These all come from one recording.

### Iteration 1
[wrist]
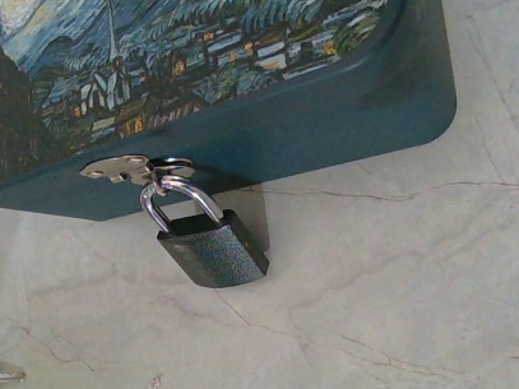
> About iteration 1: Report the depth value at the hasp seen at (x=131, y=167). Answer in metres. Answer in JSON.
{"estimate_m": 0.146}

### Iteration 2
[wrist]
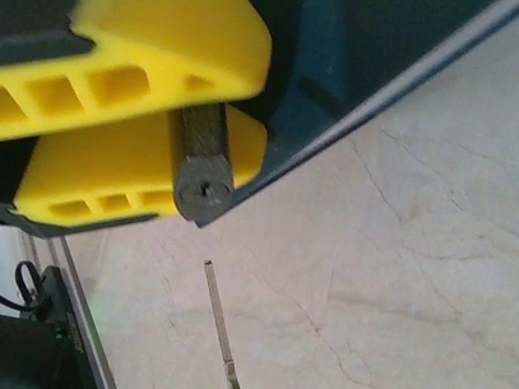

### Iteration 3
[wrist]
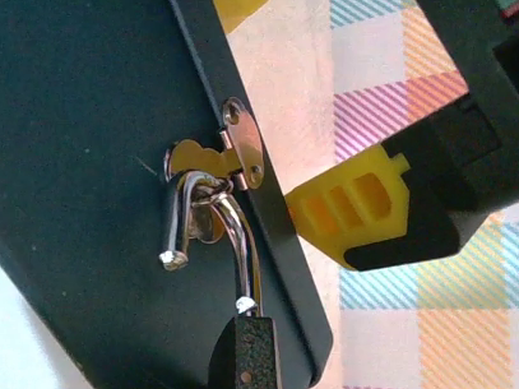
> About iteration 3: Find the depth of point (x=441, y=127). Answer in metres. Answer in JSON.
{"estimate_m": 0.084}
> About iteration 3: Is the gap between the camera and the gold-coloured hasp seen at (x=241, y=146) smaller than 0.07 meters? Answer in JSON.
{"estimate": false}
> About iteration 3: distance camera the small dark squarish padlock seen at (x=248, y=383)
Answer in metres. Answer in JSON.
{"estimate_m": 0.077}
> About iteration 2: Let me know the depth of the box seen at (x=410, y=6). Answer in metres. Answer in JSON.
{"estimate_m": 0.091}
